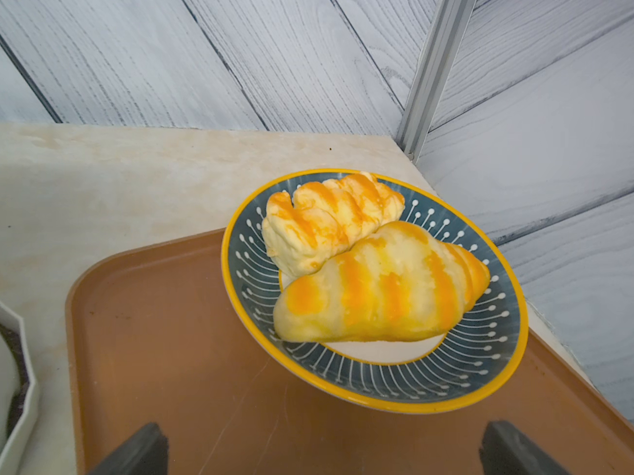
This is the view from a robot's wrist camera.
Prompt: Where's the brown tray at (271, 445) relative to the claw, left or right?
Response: It's left for the brown tray at (271, 445).

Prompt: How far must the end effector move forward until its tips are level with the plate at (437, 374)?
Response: Close to 0.070 m.

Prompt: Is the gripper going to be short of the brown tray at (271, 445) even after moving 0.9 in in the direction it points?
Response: Yes.

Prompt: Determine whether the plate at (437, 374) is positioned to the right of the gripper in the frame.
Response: Yes.

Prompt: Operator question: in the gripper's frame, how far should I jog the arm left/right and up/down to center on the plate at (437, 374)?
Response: You'd move 0.060 m to the right and 0.056 m down.

